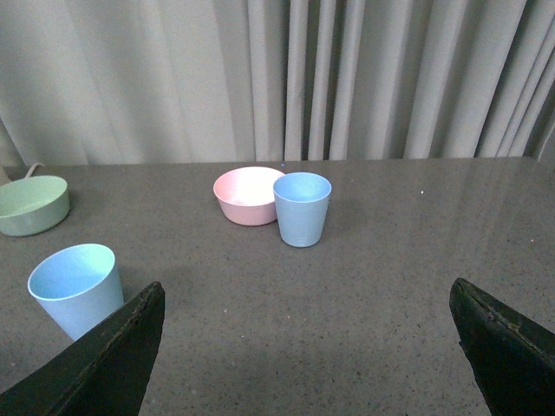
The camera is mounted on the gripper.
The camera sees the surface at [57, 172] at a depth of 68.1 centimeters.
The straight-line distance between the surface at [330, 347] and the surface at [412, 252] is 19.3 centimeters.
The image puts the surface at [440, 48] at a depth of 58.2 centimeters.
The estimated distance from the surface at [57, 172] to the surface at [133, 75] is 24.8 centimeters.
Seen from the camera, the surface at [151, 219] lies at a depth of 53.9 centimeters.
The surface at [330, 347] is at a depth of 34.4 centimeters.
The depth of the surface at [412, 252] is 46.5 centimeters.
The scene depth at the surface at [372, 162] is 70.5 centimeters.
